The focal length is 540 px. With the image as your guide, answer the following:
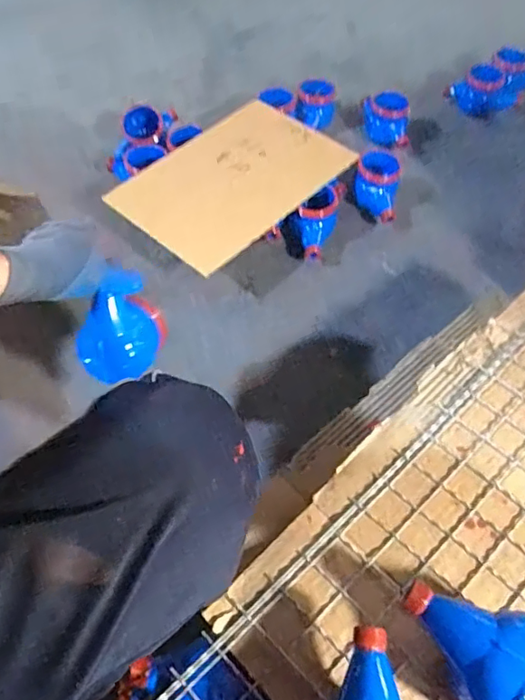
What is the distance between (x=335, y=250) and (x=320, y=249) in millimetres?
32

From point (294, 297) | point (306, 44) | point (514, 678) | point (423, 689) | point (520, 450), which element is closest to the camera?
point (514, 678)

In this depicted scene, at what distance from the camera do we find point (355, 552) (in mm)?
497

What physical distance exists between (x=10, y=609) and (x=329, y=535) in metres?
0.308

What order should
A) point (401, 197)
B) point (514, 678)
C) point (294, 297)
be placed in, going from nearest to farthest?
point (514, 678) → point (294, 297) → point (401, 197)

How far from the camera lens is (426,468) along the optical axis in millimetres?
539

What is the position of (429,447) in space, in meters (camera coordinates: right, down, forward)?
(0.171, 0.099, 0.552)

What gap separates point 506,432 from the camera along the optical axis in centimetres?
56.1

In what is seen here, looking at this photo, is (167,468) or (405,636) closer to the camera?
(167,468)

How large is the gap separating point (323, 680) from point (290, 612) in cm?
5.6

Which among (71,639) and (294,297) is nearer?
(71,639)

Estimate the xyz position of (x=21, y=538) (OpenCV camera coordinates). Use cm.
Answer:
(-11.7, 9.1, 26.2)

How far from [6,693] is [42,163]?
1135 mm

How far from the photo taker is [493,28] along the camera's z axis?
63.48 inches

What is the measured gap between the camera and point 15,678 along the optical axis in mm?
269

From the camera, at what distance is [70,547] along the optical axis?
26.6 cm

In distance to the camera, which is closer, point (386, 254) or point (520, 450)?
point (520, 450)

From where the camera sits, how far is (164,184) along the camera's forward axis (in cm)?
93.1

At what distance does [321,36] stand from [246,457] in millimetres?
1397

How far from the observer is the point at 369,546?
49.9 centimetres

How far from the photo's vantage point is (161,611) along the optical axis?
295 millimetres

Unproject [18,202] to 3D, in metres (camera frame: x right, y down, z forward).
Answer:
(-0.448, -0.272, 0.993)

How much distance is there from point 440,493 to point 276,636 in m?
0.203
